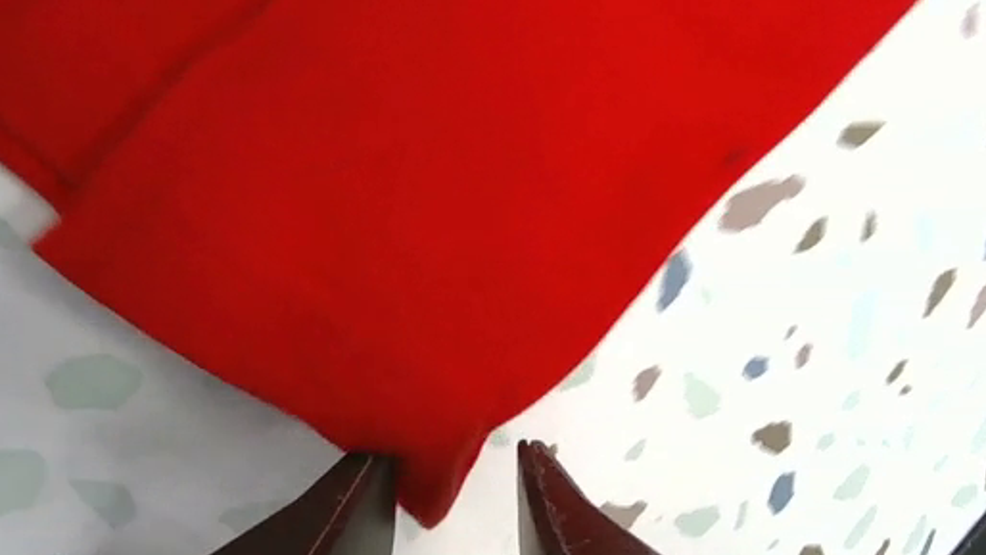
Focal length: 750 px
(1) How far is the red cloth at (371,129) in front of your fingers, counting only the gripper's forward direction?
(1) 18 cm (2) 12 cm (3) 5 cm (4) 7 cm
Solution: 3
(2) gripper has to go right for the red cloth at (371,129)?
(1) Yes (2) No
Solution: 2
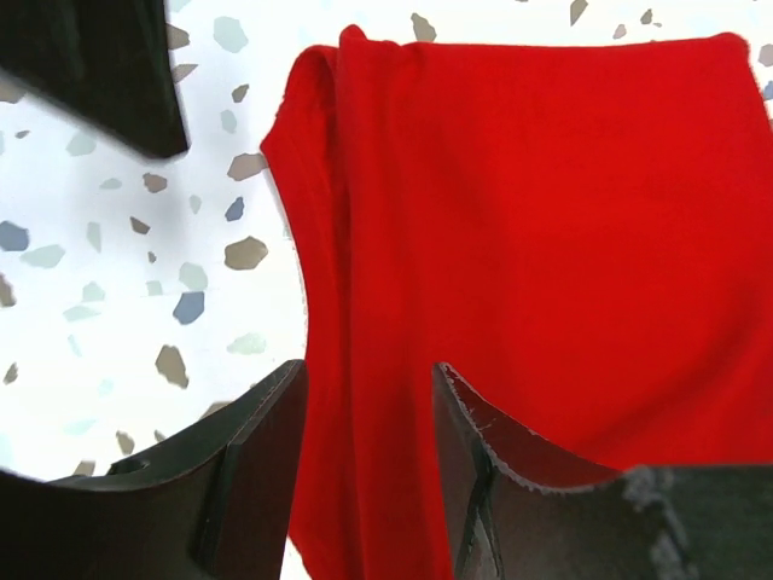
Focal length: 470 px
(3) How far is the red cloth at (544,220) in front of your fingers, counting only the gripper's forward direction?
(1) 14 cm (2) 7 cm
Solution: 2
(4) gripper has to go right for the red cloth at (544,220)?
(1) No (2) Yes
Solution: 2
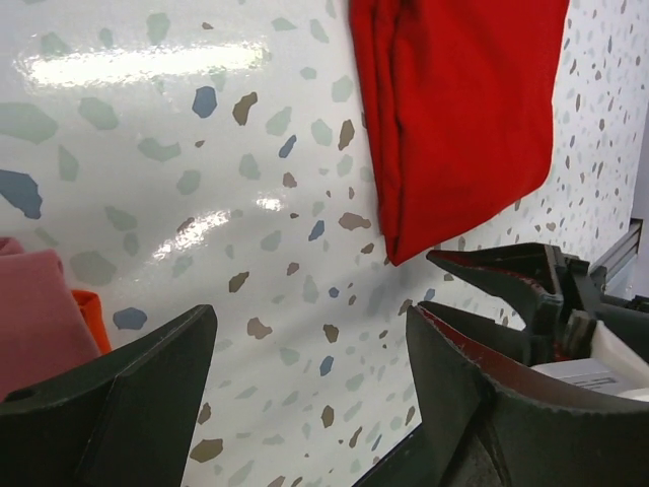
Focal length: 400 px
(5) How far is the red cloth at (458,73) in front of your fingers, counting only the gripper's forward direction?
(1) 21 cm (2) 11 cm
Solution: 1
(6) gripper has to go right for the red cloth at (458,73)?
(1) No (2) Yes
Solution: 2
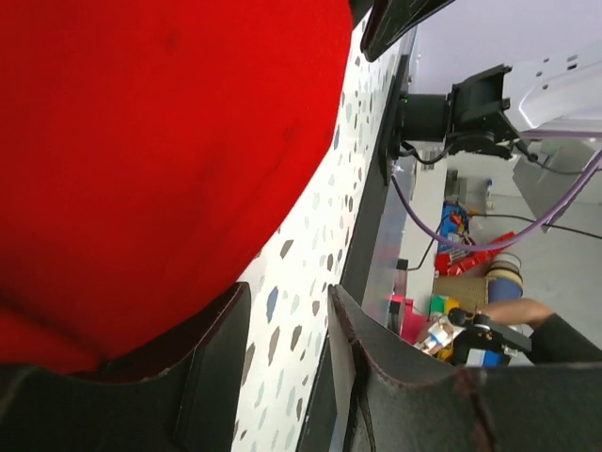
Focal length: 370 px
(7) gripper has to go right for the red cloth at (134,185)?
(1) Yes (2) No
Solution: 2
